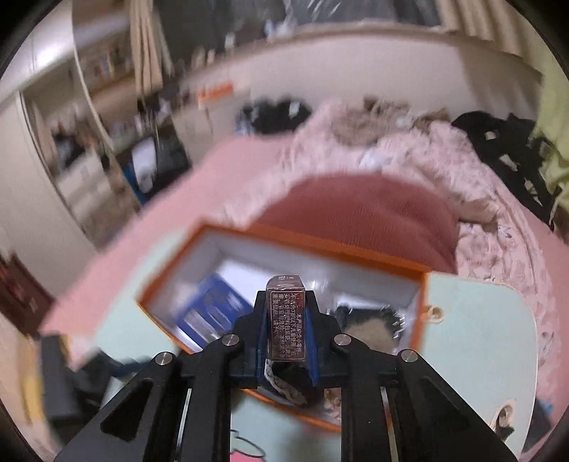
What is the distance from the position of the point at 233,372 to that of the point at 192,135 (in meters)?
1.46

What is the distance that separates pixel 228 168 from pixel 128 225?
124.6 cm

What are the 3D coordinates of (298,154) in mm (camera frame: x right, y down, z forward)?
(52, -333, 785)

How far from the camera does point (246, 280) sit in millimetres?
254

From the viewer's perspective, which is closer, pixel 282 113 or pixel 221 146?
pixel 282 113

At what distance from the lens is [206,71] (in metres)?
1.19

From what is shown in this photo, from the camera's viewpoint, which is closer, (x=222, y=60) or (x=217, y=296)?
(x=217, y=296)

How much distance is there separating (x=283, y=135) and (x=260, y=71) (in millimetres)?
516

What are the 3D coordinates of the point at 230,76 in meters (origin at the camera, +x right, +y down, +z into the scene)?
(-0.377, -1.147, 1.164)

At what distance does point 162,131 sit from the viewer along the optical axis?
54.89 inches

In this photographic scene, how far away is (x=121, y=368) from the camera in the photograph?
0.15 metres

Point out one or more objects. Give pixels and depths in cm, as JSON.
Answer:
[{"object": "orange box", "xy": [170, 269], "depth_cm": 21.8}, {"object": "small brown printed pack", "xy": [286, 319], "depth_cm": 10.0}]

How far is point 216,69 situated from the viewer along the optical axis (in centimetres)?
115.0

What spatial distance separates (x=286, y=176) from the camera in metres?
0.68

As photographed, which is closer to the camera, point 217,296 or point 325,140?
point 217,296

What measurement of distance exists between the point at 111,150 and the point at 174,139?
1.802ft

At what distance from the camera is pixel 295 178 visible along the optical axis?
0.65 metres

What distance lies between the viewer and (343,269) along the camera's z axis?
0.613 ft
